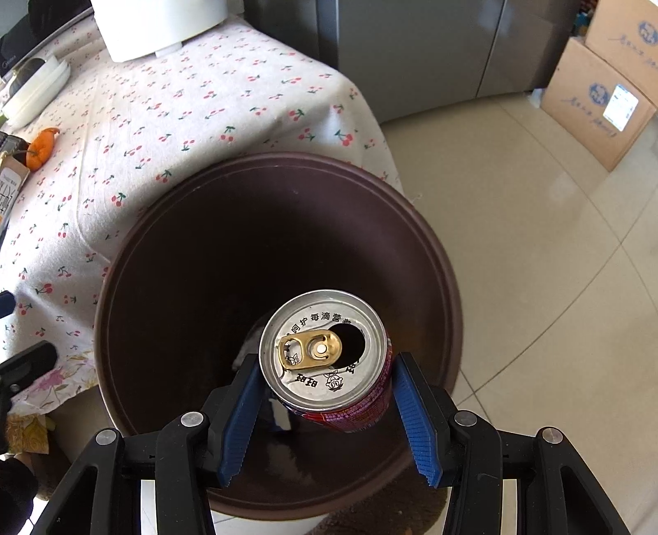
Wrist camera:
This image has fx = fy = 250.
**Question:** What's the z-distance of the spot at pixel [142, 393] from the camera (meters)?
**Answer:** 0.178

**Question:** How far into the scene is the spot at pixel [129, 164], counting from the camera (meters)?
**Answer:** 0.182

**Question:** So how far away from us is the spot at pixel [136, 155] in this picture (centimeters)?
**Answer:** 18.6

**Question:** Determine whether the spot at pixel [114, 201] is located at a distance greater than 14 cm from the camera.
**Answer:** Yes

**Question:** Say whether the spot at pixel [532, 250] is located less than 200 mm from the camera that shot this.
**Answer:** No

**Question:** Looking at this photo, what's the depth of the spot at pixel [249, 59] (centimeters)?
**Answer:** 24.8

